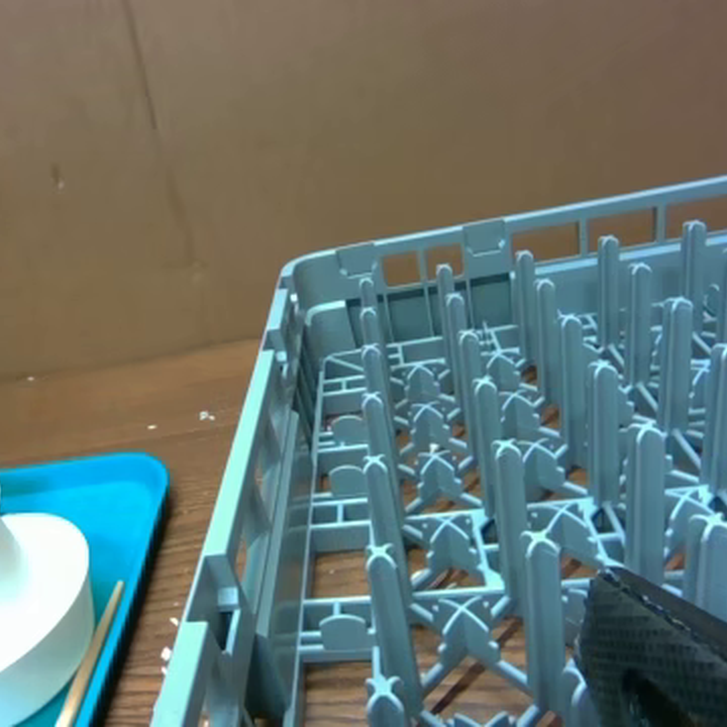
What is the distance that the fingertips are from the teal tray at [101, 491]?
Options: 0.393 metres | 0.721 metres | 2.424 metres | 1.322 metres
0.393 metres
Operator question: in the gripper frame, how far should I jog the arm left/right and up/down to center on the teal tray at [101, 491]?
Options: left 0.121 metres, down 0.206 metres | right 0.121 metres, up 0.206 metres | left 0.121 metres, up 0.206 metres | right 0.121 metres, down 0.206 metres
left 0.121 metres, down 0.206 metres
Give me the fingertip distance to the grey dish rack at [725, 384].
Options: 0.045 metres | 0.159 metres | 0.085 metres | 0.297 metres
0.297 metres
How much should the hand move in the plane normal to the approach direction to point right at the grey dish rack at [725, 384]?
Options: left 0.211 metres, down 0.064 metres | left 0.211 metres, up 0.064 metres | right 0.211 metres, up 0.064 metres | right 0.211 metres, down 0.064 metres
right 0.211 metres, down 0.064 metres
